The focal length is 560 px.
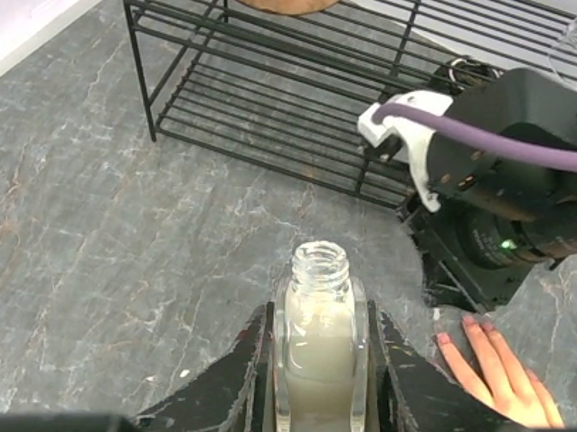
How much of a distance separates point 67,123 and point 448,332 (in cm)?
43.1

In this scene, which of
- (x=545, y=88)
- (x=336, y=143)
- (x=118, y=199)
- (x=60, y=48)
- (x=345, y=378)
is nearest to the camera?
(x=345, y=378)

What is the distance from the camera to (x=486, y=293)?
0.364 metres

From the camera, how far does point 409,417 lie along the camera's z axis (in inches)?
3.34

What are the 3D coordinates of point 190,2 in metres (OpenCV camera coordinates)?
(-0.117, -0.259, 0.698)

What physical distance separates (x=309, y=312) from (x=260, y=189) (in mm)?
445

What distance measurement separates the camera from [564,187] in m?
0.262

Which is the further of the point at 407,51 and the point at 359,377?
the point at 407,51

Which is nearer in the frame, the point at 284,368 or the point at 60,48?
the point at 284,368

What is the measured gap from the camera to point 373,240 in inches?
21.26

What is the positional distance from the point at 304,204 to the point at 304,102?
0.131 m

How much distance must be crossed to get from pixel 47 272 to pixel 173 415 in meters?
0.464

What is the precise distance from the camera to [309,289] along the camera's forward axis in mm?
122

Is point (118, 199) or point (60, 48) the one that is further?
point (60, 48)

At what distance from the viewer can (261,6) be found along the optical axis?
0.479 meters

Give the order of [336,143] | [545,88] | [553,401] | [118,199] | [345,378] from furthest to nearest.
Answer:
[336,143]
[118,199]
[553,401]
[545,88]
[345,378]

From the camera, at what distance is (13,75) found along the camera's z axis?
617mm

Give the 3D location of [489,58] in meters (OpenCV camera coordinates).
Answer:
(0.247, -0.192, 0.672)

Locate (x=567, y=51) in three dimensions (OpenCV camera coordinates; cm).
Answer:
(24.2, -14.3, 47.0)

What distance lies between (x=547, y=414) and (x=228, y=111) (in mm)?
429

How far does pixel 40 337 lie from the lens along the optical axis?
18.52 inches

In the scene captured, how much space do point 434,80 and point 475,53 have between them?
0.750ft

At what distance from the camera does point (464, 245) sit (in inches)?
14.14
